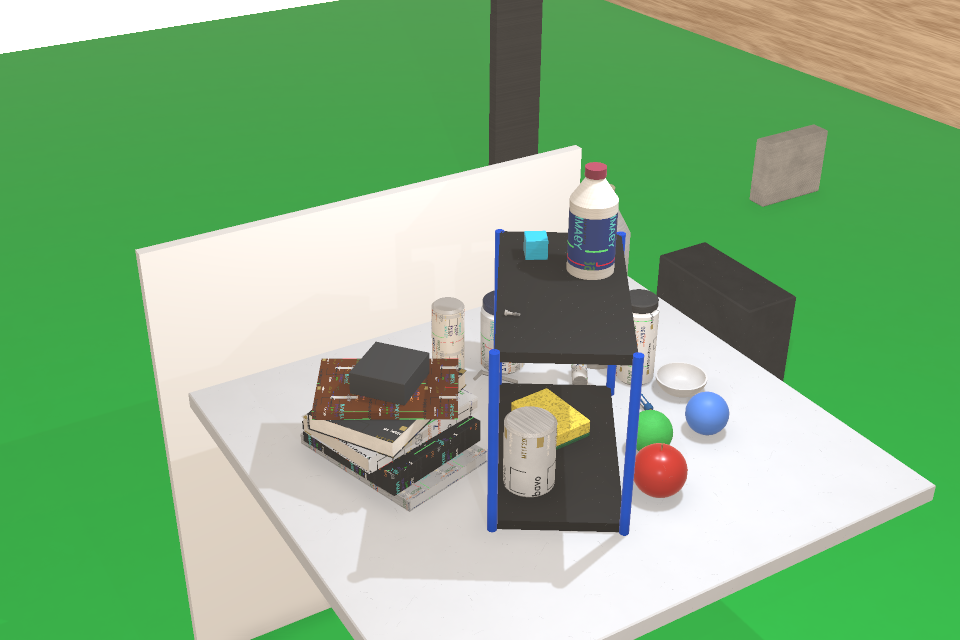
Camera distance of the bottle near (592,226) (metres)?
Answer:
1.69 meters.
Estimate the distance between the camera and the cube near (535,245). Report lengths in metres.
Answer:
1.77 meters.
Which of the surface at (881,444) and the can near (448,329) is the camera farther from?
Answer:
The surface at (881,444).
What's the as-the-crow-flies distance from the can near (448,329) to the battery near (579,374) (metres)?
Answer:
0.22 meters.
What's the z-distance of the surface at (413,450) from the camera (metres)?
Answer:
1.77 meters.
closer one? the surface at (389,444) / the battery near (579,374)
Answer:
The surface at (389,444).
What's the camera depth reading for the surface at (641,295) (metres)?
Answer:
1.97 meters.
Estimate the distance that separates the bottle near (592,226) and the surface at (881,444). Report lengths in metres.
Answer:
1.70 meters.
